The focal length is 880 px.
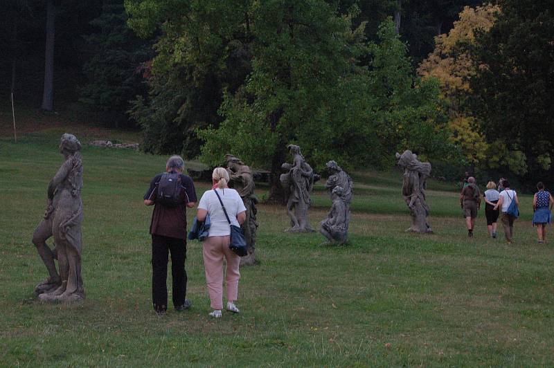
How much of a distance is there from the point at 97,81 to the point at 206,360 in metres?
62.2

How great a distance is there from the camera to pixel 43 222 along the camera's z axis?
11852mm

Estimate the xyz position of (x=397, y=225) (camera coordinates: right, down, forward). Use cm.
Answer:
(389, 133, 2831)

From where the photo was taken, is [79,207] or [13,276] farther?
[13,276]

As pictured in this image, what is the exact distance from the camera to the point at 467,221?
83.7ft

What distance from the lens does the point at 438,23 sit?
7481 centimetres

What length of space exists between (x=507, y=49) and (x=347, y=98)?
626 centimetres

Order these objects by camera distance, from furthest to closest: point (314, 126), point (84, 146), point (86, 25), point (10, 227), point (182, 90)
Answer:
point (86, 25)
point (84, 146)
point (182, 90)
point (314, 126)
point (10, 227)

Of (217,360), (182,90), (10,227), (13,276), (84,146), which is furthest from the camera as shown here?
(84,146)

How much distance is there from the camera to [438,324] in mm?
11289

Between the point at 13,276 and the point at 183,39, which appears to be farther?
the point at 183,39

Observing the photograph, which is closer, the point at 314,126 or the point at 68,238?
the point at 68,238

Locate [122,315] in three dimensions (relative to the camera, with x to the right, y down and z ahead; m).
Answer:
(-1.96, 1.67, 11.07)

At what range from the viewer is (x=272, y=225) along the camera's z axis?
1018 inches

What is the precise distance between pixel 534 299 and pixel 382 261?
4.91 meters

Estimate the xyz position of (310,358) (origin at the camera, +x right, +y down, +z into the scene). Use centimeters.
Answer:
(34, 178, 893)

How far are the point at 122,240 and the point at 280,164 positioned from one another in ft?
50.7

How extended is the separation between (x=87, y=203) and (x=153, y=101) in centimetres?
1969

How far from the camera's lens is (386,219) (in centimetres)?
3078

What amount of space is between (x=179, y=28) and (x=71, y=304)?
80.4 ft

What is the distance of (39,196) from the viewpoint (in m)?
32.1

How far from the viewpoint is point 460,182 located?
60.5 metres

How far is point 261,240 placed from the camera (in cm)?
2134
